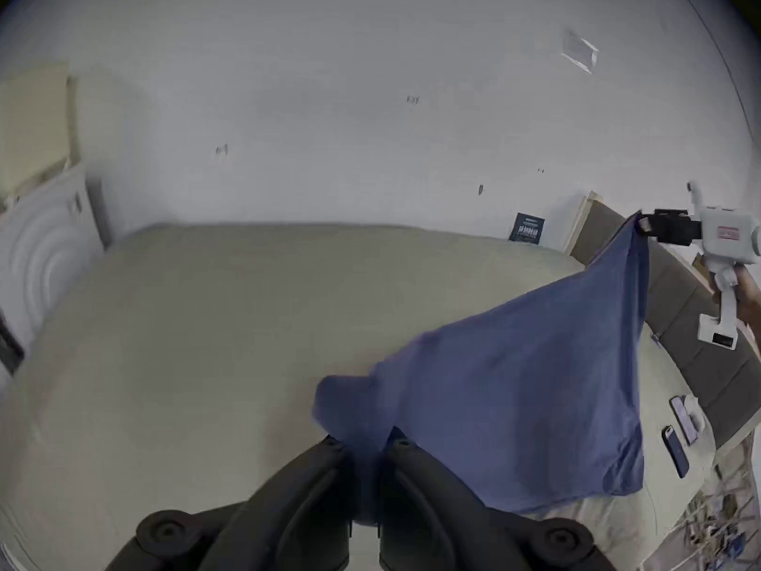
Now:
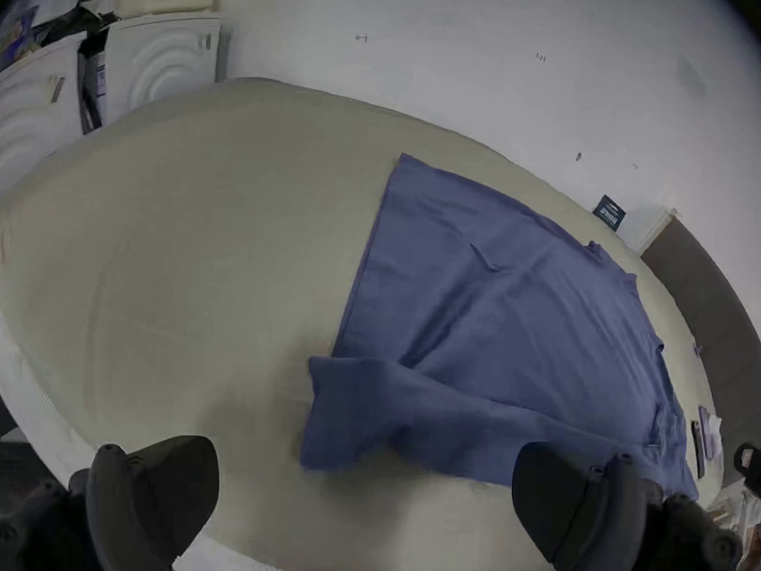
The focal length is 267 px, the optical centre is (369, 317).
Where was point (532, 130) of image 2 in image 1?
[427, 185]
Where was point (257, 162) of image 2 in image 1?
[175, 448]
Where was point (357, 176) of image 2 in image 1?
[260, 433]
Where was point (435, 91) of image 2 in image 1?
[316, 184]
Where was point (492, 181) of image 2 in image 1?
[395, 312]
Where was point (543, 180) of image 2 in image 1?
[454, 229]
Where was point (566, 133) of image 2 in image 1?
[463, 172]
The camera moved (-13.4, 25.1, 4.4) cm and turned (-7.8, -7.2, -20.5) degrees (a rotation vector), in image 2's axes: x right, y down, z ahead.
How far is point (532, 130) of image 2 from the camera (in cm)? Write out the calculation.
Same point in image 1: (427, 185)
Lens distortion: too large to triangulate
Estimated depth ≈ 74.1 cm
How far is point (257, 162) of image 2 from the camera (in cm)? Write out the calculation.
Same point in image 1: (175, 448)
Lens distortion: too large to triangulate
Estimated depth ≈ 29.7 cm
